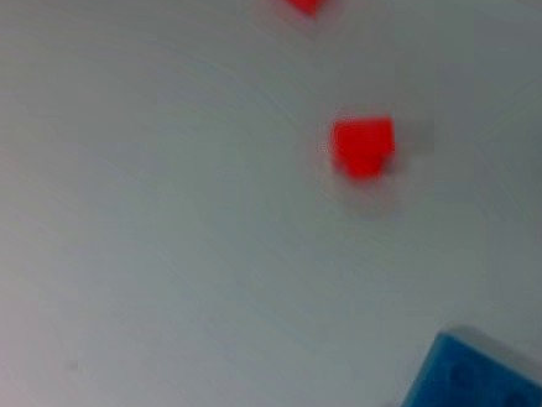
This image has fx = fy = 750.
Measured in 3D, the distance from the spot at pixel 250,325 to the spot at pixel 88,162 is 2.5 inches.
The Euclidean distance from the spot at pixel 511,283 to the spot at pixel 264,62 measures 3.7 inches.
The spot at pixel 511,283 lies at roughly 8.2 inches from the camera.
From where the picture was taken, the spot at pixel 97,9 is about 8.5 inches away.
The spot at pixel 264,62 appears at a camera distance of 8.5 inches.
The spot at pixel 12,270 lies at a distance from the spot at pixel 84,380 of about 1.4 inches.
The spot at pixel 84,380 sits 8.1 inches from the camera.
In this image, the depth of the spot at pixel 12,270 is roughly 8.2 inches.
